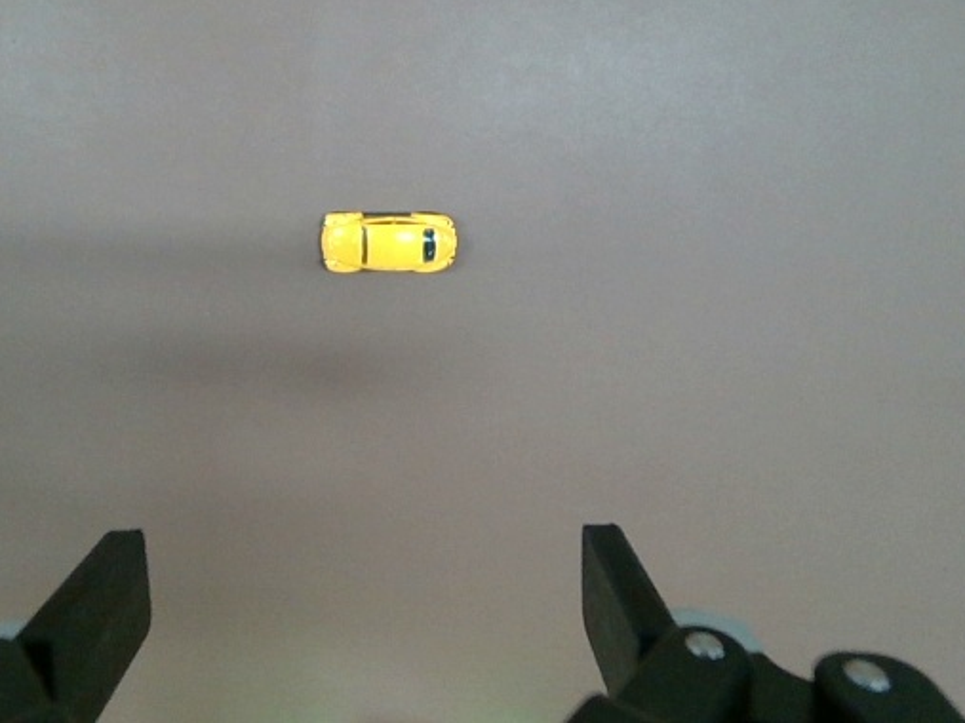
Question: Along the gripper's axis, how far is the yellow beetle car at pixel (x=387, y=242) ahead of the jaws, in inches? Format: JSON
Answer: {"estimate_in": 15.8}

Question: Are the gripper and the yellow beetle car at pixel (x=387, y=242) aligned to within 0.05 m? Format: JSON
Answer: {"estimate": true}

